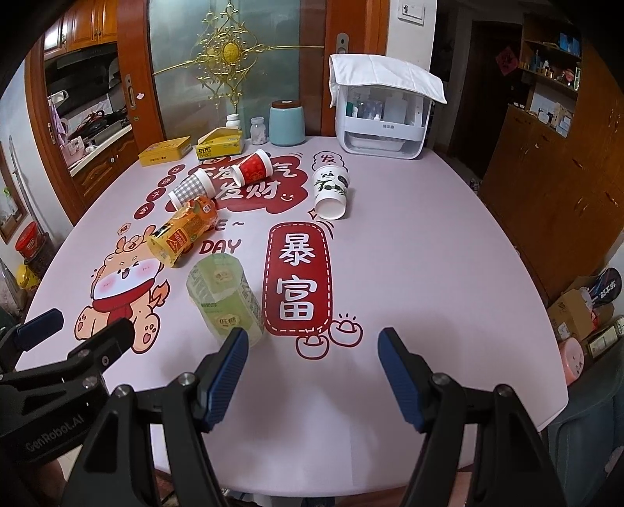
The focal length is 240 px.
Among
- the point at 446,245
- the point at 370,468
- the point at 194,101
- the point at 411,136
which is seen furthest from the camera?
the point at 194,101

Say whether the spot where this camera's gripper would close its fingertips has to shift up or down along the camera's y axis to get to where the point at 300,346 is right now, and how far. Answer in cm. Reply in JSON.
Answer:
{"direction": "down", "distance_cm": 5.5}

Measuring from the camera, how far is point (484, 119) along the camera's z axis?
1.776m

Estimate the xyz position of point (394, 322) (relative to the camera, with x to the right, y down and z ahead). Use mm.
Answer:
(105, 70, 294)

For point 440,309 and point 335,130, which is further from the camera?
point 335,130

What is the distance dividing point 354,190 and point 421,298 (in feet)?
0.925

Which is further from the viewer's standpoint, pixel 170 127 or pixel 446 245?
pixel 170 127

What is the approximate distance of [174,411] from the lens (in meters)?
0.057

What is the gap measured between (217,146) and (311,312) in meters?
0.556

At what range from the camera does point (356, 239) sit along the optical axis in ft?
1.277

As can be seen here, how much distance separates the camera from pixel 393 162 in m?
0.601

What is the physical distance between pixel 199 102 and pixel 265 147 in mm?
336

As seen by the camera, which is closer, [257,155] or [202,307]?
[202,307]

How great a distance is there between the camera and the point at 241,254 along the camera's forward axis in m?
0.361

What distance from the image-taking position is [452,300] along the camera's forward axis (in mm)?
315

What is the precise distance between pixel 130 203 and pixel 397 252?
643 millimetres

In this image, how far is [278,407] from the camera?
0.223m

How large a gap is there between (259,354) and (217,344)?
0.056 metres

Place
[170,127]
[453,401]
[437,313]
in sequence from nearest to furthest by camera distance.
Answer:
1. [453,401]
2. [437,313]
3. [170,127]

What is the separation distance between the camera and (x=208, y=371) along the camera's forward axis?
0.081 m

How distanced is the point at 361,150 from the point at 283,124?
0.236m

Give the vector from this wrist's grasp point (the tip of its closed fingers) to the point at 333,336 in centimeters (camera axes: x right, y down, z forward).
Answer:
(2.4, 4.6, 15.1)

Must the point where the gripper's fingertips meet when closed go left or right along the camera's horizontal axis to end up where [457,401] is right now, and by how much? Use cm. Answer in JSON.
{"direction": "right", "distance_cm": 4.8}

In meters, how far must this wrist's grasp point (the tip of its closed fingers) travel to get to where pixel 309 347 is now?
0.151

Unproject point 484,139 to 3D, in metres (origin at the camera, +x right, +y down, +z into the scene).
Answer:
(1.905, -1.441, 1.854)

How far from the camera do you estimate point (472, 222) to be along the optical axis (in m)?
0.445

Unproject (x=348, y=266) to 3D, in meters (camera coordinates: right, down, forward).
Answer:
(0.053, -0.003, 0.350)
